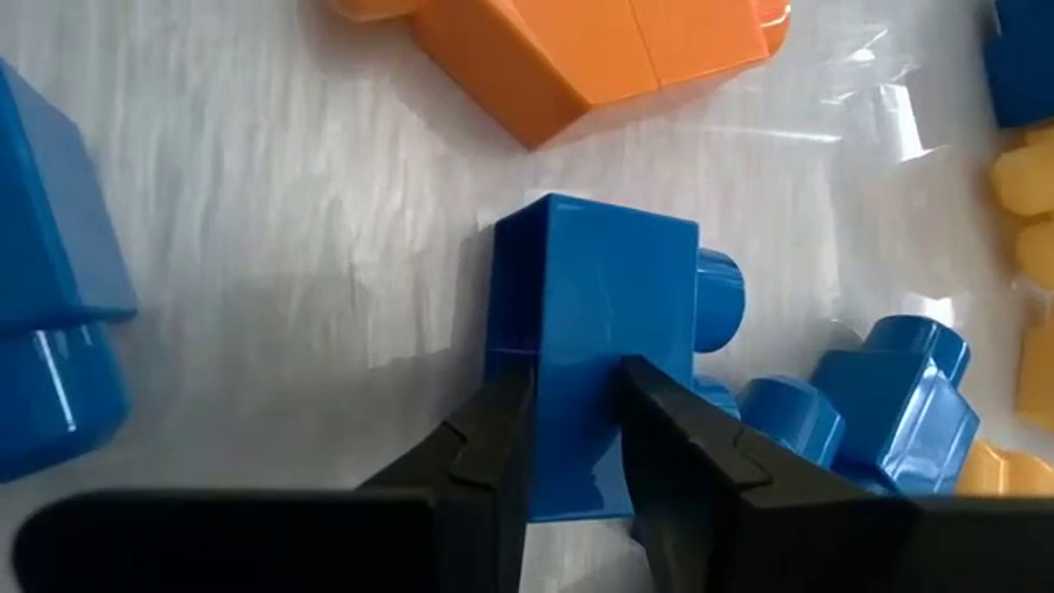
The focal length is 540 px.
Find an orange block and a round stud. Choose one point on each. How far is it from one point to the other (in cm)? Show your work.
Orange block: pixel (595, 60), depth ≈ 10.7 cm
Round stud: pixel (722, 297), depth ≈ 12.4 cm
Offset across the image ≈ 5.7 cm
Depth offset = 12.4 − 10.7 = 1.7 cm
Total distance = √(offset across the image² + depth offset²) = √(5.7² + 1.7²) = 5.9 cm
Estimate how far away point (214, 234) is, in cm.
10.5
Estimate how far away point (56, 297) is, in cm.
7.2
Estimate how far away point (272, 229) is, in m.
0.11
